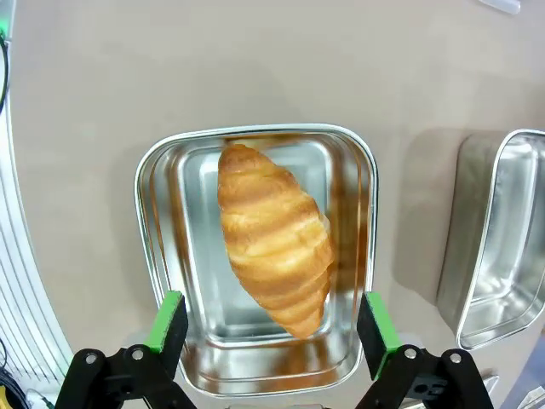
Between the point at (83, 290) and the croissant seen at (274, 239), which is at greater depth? The point at (83, 290)
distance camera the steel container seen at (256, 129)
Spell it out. Six inches
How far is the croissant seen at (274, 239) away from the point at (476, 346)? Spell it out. Eight inches
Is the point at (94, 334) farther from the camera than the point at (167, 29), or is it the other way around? The point at (94, 334)
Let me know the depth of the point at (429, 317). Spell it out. Ten inches
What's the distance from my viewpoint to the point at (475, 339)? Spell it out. Eight inches
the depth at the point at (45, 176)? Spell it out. Eight inches
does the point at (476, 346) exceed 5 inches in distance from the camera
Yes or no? Yes
